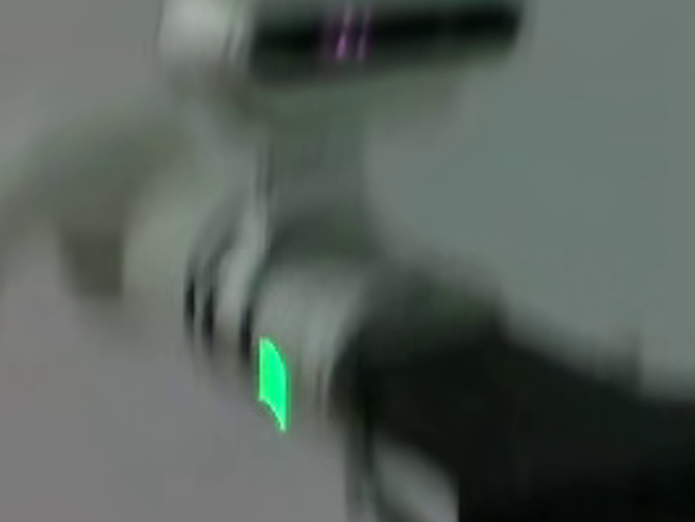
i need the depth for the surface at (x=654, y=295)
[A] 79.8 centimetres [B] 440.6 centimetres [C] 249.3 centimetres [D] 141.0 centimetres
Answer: A
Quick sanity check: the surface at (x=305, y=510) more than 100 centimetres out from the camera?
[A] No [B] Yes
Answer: A
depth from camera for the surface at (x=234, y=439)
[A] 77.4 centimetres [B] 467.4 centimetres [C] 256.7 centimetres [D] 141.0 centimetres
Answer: A
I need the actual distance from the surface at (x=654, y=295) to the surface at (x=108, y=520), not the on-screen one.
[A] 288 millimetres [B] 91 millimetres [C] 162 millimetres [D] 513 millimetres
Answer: A
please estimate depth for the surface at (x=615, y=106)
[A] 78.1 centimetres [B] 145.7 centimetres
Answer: A
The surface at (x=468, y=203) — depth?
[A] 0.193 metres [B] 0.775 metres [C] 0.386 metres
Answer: B
